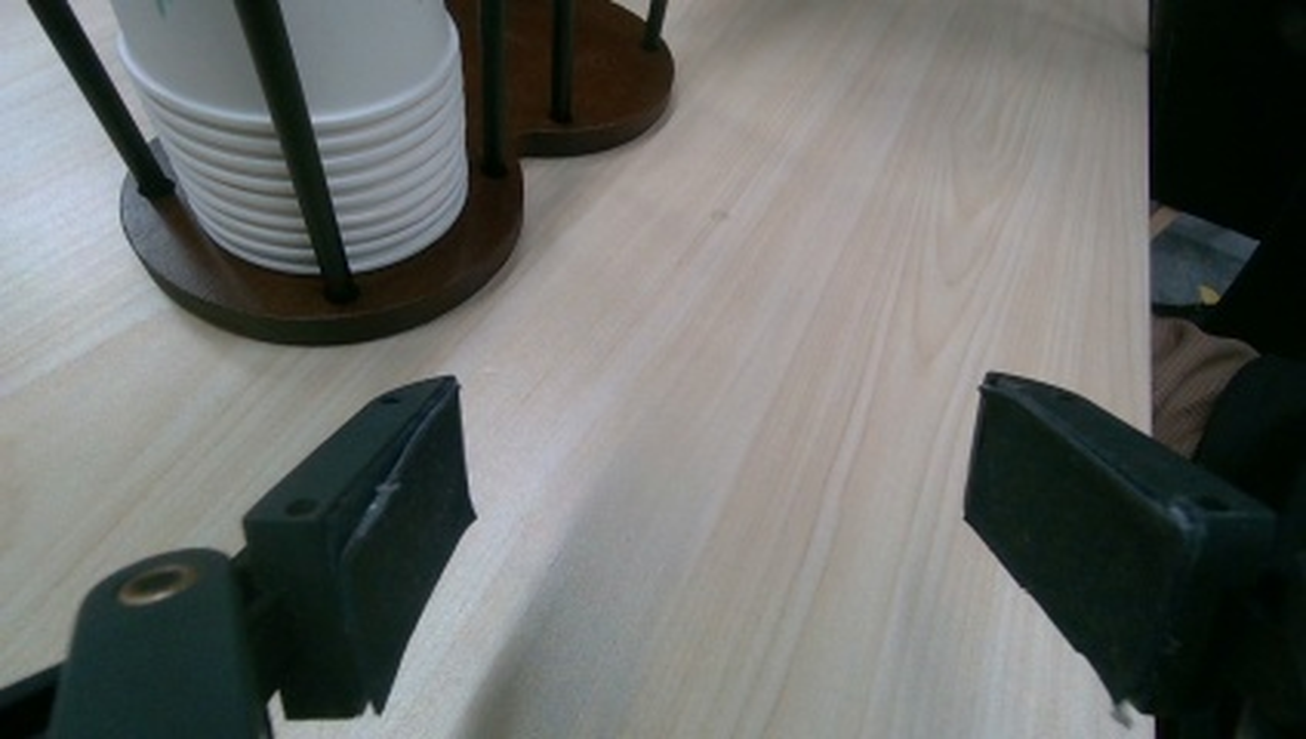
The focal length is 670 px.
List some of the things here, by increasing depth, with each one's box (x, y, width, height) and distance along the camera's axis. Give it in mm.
white paper cup: [111, 0, 345, 120]; 136 mm
brown wooden cup holder: [31, 0, 644, 345]; 247 mm

